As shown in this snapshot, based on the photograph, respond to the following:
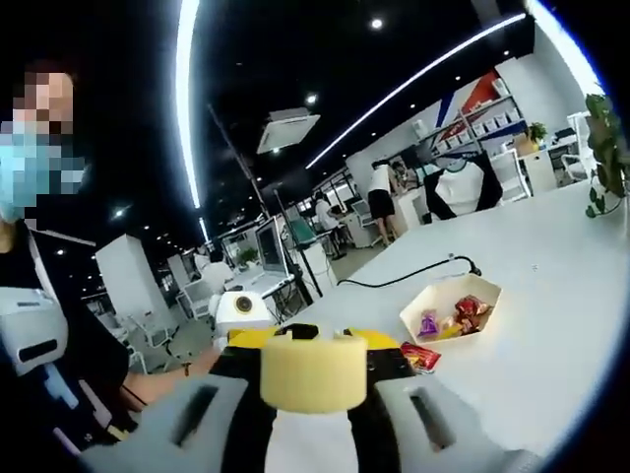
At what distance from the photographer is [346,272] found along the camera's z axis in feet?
10.793

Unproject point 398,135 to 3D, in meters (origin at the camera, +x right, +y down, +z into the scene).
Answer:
(2.240, -2.592, 4.630)

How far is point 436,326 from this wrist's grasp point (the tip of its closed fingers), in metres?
0.283

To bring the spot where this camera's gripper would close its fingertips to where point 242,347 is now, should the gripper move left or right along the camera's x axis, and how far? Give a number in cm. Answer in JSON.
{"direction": "left", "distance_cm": 4.2}

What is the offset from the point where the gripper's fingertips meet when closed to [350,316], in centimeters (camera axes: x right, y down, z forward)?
(9.4, 16.7, 39.9)

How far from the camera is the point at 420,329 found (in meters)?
0.315

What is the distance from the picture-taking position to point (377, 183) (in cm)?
335.9

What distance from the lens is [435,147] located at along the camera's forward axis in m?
3.980

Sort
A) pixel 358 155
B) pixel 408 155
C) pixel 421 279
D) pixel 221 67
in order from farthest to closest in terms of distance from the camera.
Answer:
1. pixel 358 155
2. pixel 408 155
3. pixel 221 67
4. pixel 421 279

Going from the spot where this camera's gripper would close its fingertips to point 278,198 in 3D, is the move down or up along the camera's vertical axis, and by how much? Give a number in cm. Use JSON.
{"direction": "up", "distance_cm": 41.3}

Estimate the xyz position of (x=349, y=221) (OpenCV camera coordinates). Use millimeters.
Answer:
(807, -294, 4388)

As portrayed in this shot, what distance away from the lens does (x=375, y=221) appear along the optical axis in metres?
3.490

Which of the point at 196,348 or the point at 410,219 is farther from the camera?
the point at 410,219

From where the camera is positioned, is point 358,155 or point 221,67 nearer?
point 221,67

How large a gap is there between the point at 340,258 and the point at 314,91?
130.18 inches

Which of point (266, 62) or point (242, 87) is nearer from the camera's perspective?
point (266, 62)

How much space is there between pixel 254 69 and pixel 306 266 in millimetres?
2392

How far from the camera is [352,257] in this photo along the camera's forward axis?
13.212ft

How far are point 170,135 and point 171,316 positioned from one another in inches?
176.93

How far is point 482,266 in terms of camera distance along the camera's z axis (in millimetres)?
388

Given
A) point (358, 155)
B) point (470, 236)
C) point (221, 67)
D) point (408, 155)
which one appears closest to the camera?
point (470, 236)

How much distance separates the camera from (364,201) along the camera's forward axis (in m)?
3.896

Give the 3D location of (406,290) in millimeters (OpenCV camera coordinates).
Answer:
(258, 152, 515)

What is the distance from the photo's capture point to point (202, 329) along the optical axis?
3.283 meters

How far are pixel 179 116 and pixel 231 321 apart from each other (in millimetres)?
2293

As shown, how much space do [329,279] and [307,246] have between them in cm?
41.7

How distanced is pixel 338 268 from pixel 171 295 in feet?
14.960
